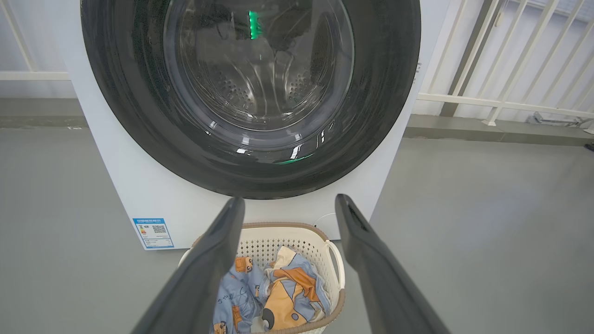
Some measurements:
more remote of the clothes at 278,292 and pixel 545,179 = pixel 545,179
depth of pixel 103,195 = 71.0 centimeters
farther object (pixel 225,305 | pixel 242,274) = pixel 242,274
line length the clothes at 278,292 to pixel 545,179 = 136.8 centimeters
